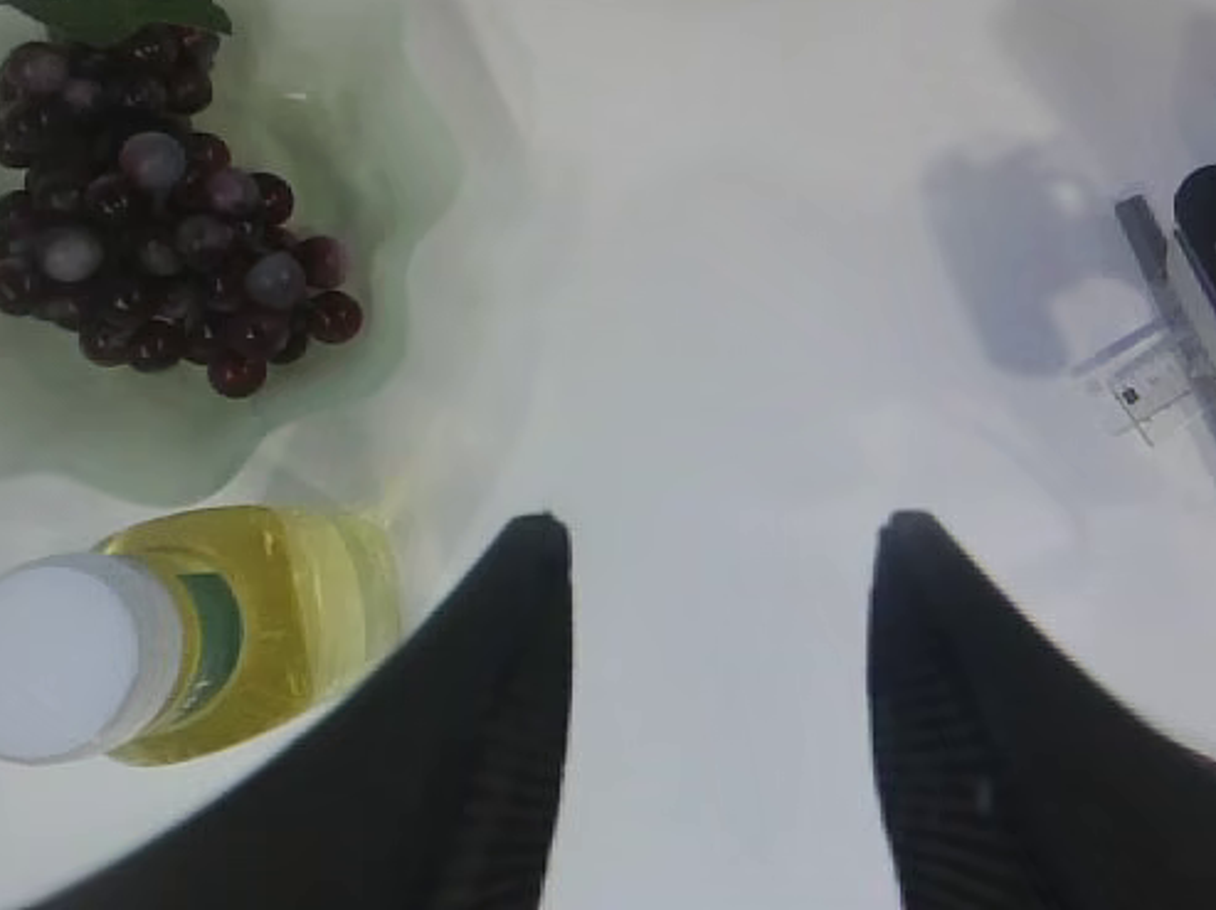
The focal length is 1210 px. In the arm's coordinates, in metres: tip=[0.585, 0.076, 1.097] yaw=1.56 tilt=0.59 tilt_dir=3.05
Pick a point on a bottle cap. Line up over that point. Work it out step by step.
Bottle cap: at (62, 657)
Where the gripper would land: (661, 557)
Error right in the image ~ -0.120 m
Error up in the image ~ -0.017 m
Image right, in the arm's axes = (cos(yaw), sin(yaw)) = (cos(1.56), sin(1.56)) = (0.011, 1.000)
Image up, in the arm's axes = (-sin(yaw), cos(yaw)) = (-1.000, 0.011)
Move = error right * image right + error up * image up = -0.120 * (0.011, 1.000) + (-0.017) * (-1.000, 0.011) = (0.016, -0.120) m
Target = tip + move = (0.585, 0.076) + (0.016, -0.120) = (0.601, -0.044) m
Length of the move = sqrt(0.016**2 + (-0.120)**2) = 0.121 m
Lined up already (within 0.02 m)? 0.121 >= 0.02, so no
